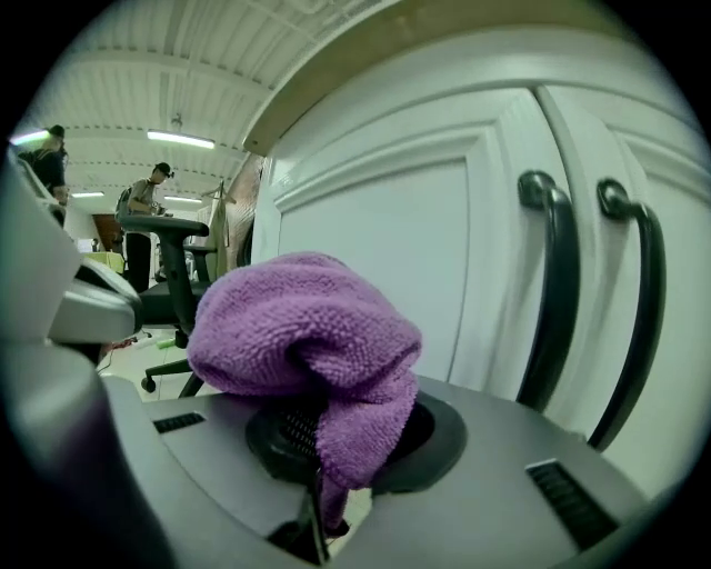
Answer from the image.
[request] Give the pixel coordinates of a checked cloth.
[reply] Checked cloth not found
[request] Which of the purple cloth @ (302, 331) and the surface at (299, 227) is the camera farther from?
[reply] surface at (299, 227)
